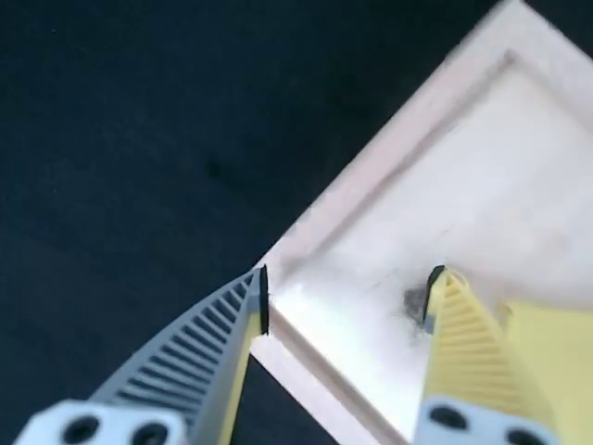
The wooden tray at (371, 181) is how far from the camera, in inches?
That's 4.6 in.
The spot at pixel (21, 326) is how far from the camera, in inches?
That's 6.2 in.
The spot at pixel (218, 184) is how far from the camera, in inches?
That's 5.2 in.
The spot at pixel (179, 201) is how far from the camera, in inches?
That's 5.3 in.
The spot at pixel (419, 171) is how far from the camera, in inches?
That's 4.6 in.
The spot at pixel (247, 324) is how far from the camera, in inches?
That's 4.3 in.
